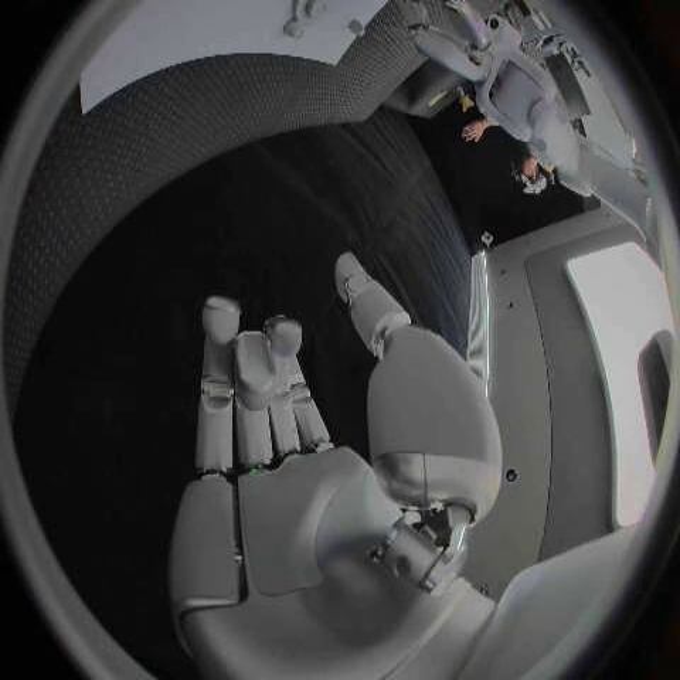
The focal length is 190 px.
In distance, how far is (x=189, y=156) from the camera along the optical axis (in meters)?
0.179
